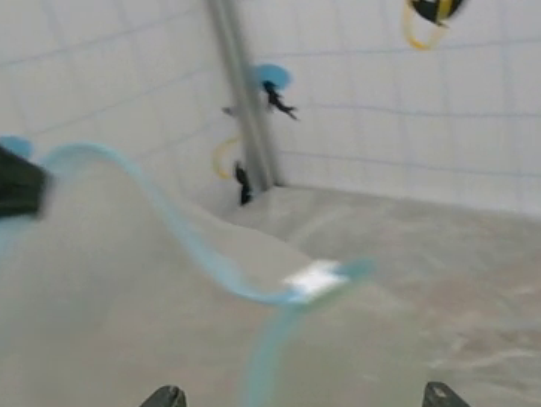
Looking at this photo, what's the depth of the surface at 14,200 (centimetres)? Use a full sentence. Looking through the camera, the surface at 14,200 is about 19.3 cm away.
The surface at 422,63 or the surface at 3,172, farther from camera? Use a full sentence. Given the surface at 422,63 and the surface at 3,172, the farther one from the lens is the surface at 422,63.
Depth check: is the surface at 502,57 in front of the surface at 295,46 from the camera's point of view? Yes
